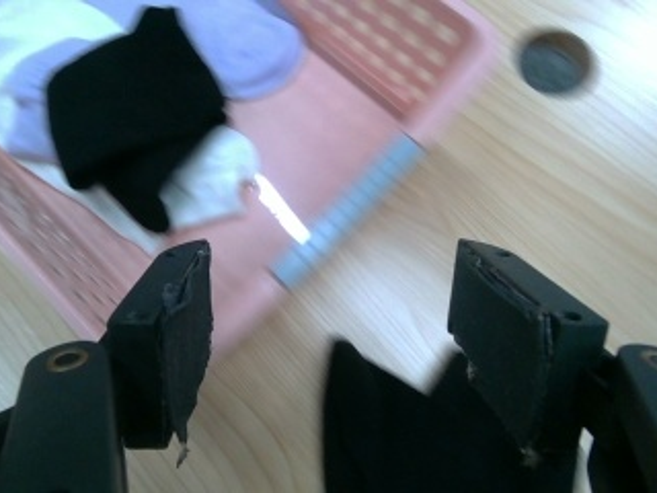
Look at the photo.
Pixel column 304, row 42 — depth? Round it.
28 cm
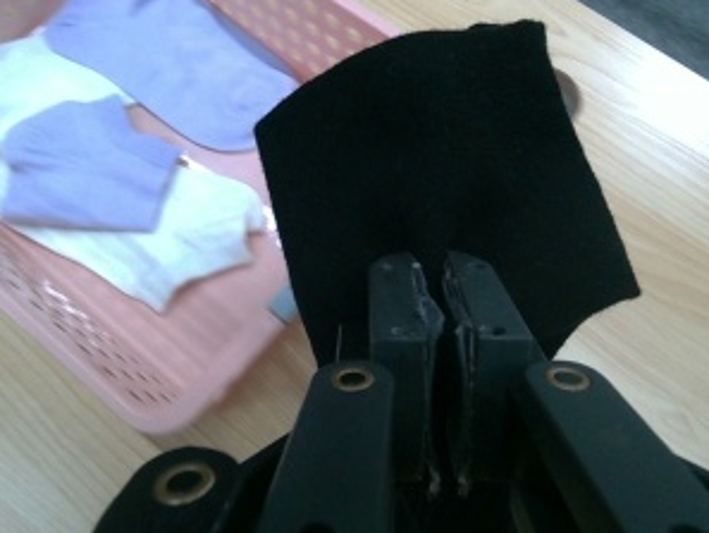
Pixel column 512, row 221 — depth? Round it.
12 cm
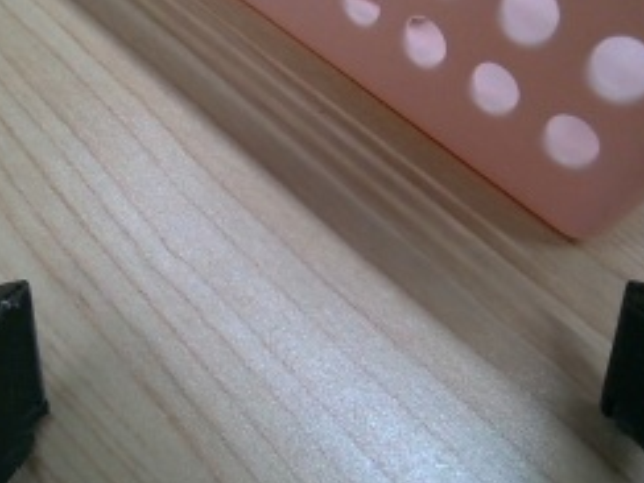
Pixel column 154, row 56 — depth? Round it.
13 cm
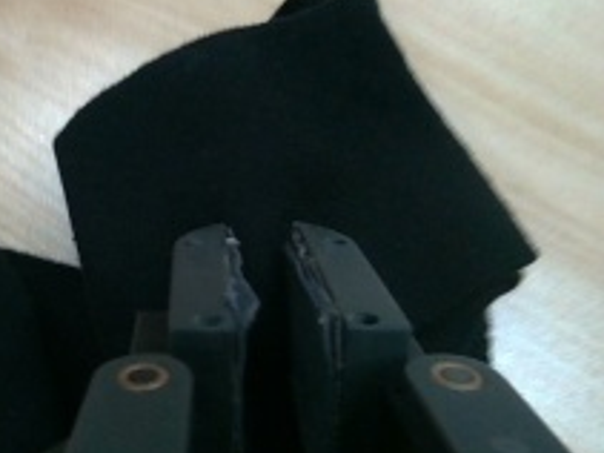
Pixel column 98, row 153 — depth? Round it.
11 cm
